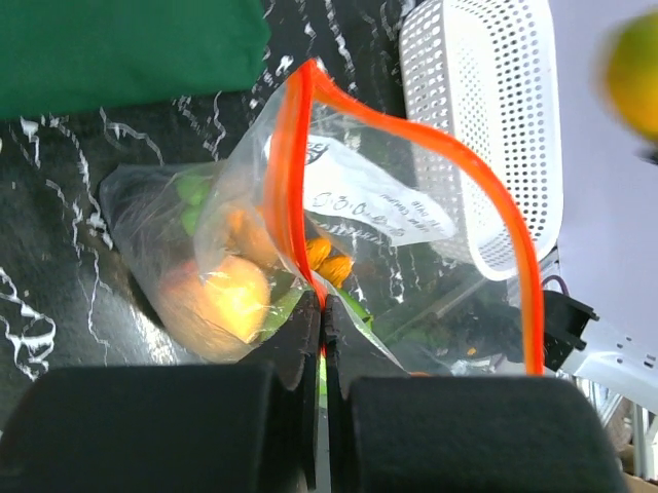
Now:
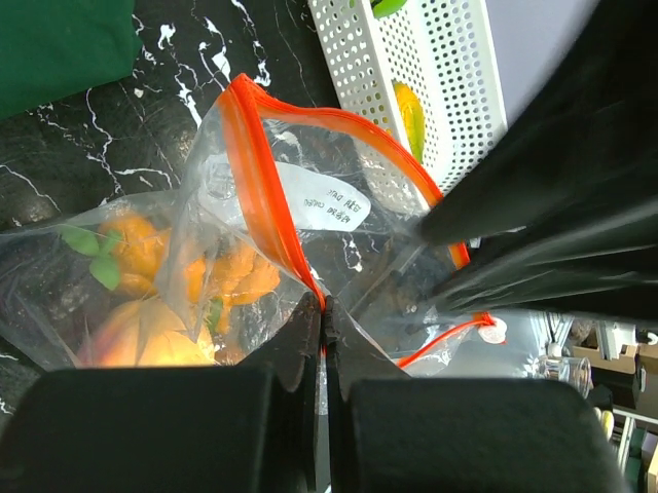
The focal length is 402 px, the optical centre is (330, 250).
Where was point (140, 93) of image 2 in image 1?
[254, 105]
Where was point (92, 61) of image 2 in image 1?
[228, 71]
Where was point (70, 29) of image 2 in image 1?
[220, 46]
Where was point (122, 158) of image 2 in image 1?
[228, 151]
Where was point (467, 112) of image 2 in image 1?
[525, 181]
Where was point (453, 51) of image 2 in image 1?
[521, 125]
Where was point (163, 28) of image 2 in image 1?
[284, 58]
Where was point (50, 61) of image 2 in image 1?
[201, 65]
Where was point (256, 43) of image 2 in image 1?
[352, 85]
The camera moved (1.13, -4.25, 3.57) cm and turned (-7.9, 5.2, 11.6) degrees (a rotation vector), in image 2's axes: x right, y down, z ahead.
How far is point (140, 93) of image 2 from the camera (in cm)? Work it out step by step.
Match in image 1: (254, 105)
Lens distortion: small
With the camera's turn undone = (254, 105) rotated by (7.9, -5.2, -11.6) degrees = (174, 58)
Shift in y = 58 - 93 = -35 px
Pixels from centre = 58 - 250 = -192 px
Depth = (focal length × move down - pixels from centre × move ahead) / shift = (402 × (-4.25) - (-192) × 3.57) / (-35) = (-1708.5 - (-685.44)) / (-35) = -1023.06 / (-35) = 29.2 cm
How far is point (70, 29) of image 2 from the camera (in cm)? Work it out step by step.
Match in image 1: (220, 46)
Lens distortion: small
With the camera's turn undone = (220, 46) rotated by (7.9, -5.2, -11.6) degrees = (119, -4)
Shift in x = 119 - 70 = 49 px
Pixels from centre = 119 - 330 = -211 px
Depth = (focal length × move right - pixels from centre × move ahead) / shift = (402 × 1.13 - (-211) × 3.57) / 49 = (454.26 - (-753.27)) / 49 = 1207.53 / 49 = 24.6 cm
